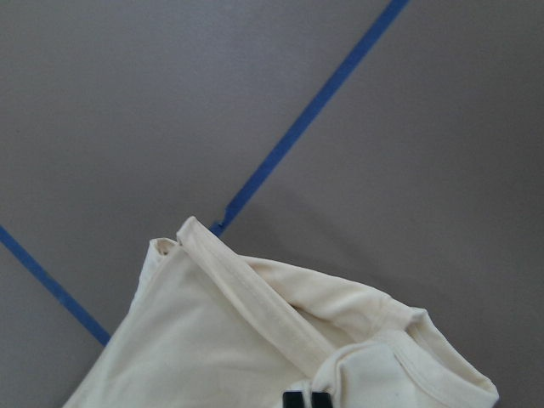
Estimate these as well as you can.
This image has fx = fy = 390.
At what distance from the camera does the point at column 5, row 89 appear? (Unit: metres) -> Roughly 0.337 metres
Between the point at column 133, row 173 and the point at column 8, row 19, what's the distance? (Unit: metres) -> Roughly 0.188 metres
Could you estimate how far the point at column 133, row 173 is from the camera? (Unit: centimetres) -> Roughly 30.6 centimetres
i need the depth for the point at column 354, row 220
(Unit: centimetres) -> Roughly 27.2 centimetres
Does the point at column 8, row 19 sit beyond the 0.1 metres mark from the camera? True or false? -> True
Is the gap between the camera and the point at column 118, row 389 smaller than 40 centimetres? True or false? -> True
